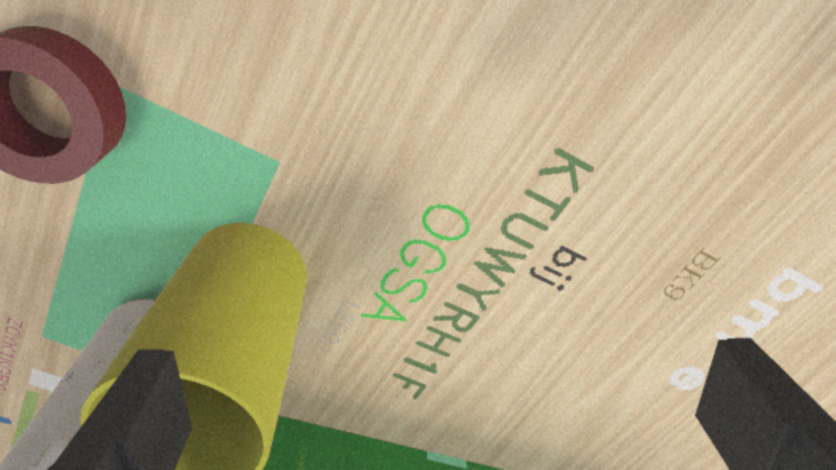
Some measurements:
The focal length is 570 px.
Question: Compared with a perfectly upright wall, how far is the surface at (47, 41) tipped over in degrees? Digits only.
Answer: 0

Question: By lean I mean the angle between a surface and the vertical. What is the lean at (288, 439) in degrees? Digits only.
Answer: 0

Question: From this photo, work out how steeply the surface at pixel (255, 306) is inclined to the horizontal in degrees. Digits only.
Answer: 88

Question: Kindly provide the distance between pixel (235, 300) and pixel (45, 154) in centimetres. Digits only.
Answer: 9.2

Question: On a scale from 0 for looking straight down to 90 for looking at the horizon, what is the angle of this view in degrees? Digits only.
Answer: 31

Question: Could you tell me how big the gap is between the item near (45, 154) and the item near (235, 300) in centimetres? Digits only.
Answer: 4.8

